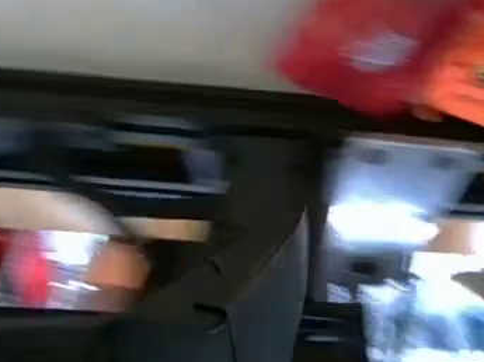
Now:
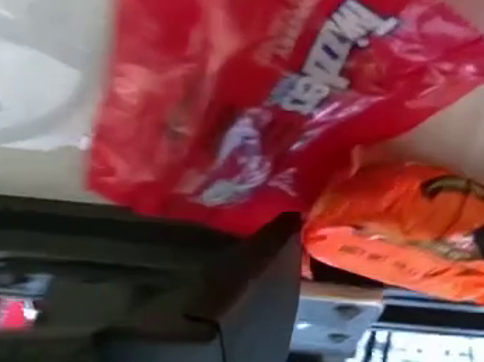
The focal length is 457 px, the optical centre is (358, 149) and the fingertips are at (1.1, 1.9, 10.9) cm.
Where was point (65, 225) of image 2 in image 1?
[238, 105]
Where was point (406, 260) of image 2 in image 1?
out of view
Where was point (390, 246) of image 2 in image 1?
out of view
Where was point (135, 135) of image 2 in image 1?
[345, 4]
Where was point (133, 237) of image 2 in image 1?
[285, 112]
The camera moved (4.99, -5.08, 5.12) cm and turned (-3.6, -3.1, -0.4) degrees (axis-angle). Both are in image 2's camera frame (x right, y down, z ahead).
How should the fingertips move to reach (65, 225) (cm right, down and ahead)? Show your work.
Match in image 1: (238, 105)
Lens distortion: small
With the camera's turn undone = (238, 105) rotated by (3.6, 3.1, 0.4) degrees = (264, 76)
Shift in x = 264 − 65 = 199 px
Pixels from centre = 264 − 358 = -94 px
Depth = (focal length × move right − pixels from centre × move ahead) / shift = (457 × 4.99 − (-94) × 5.12) / 199 = (2280.43 − (-481.28)) / 199 = 2761.71 / 199 = 13.9 cm
Right of the camera = (x − centre x) × depth / focal length = (65 − 358) × 13.9 / 457 = -8.9 cm
Down from the camera = (y − centre y) × depth / focal length = (225 − 149) × 13.9 / 457 = 2.3 cm
Offset = (right, down, depth) − fingertips = (-8.9, 2.3, 13.9) − (1.1, 1.9, 10.9) = (-10.0, 0.4, 3.0) cm
Between the fingers? no
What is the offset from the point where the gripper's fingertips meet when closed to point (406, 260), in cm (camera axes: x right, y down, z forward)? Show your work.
Match in image 1: out of view, so can't triangulate
Estimated depth ≈ 10.6 cm
Right of the camera = (x − centre x) × depth / focal length = (406 − 358) × 10.6 / 457 = 1.1 cm
Down from the camera = (y − centre y) × depth / focal length = (260 − 149) × 10.6 / 457 = 2.6 cm
Offset = (right, down, depth) − fingertips = (1.1, 2.6, 10.6) − (1.1, 1.9, 10.9) = (0.0, 0.7, -0.3) cm
Between the fingers? yes
